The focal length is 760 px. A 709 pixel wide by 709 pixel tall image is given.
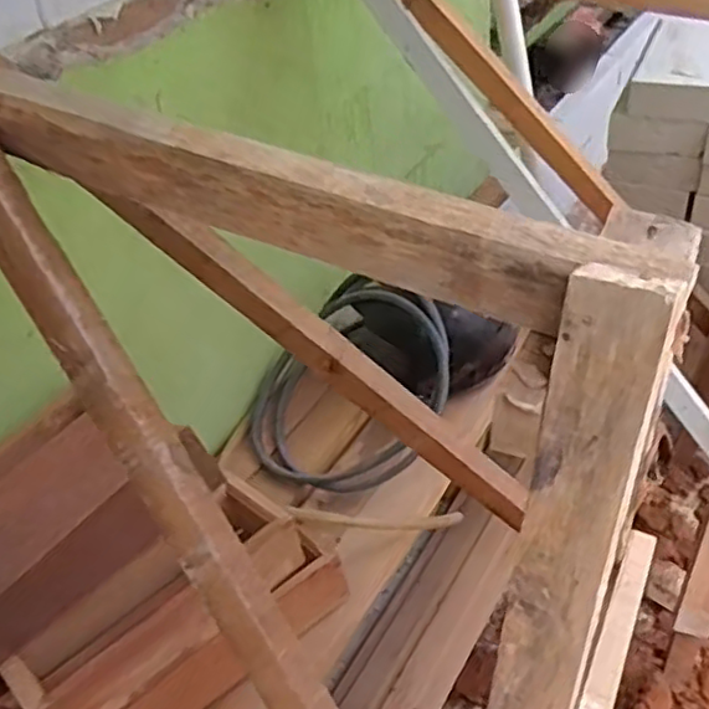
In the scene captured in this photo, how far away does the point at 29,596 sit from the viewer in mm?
979

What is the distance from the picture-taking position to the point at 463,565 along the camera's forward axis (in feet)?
5.658

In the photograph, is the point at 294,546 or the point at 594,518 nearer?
the point at 594,518

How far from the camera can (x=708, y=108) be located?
1535mm

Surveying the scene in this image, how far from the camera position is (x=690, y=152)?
160.4cm

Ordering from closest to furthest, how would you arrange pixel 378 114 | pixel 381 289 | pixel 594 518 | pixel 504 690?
pixel 594 518
pixel 504 690
pixel 381 289
pixel 378 114

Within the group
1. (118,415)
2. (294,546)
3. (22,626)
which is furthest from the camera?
(294,546)

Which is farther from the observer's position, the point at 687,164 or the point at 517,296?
the point at 687,164

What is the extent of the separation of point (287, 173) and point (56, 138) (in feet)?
0.830

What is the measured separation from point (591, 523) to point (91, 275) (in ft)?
3.067

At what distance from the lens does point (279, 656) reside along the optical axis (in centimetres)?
70.6

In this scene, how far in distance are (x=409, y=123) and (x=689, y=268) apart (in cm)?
140.8

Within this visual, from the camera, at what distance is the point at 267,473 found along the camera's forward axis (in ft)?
4.769

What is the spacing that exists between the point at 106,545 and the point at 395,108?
1.193 m

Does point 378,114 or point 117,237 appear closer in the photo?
point 117,237

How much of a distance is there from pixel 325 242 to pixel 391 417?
1.299ft

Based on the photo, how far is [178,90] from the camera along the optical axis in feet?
4.112

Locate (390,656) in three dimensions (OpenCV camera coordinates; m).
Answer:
(0.082, 0.668, 1.635)

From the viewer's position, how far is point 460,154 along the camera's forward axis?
1975 mm

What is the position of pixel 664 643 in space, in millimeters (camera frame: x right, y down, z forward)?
(716, 668, 1663)

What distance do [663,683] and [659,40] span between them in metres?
1.418

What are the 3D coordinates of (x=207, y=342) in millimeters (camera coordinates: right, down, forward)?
(-273, -18, 1480)

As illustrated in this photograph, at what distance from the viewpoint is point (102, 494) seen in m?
1.017
